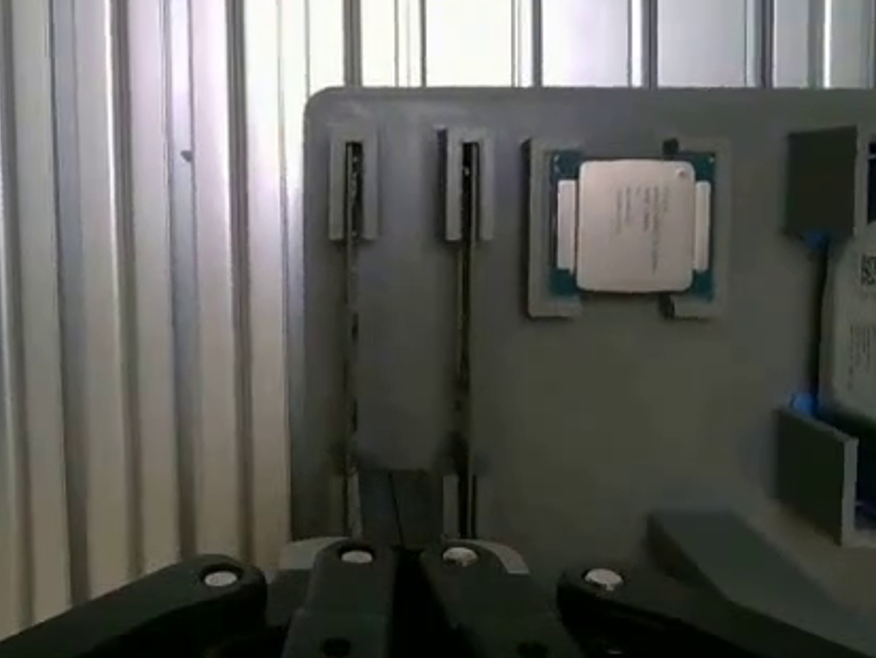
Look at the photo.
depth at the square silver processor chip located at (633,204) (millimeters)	266
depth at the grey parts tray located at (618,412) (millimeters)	283
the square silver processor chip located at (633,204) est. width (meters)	0.038
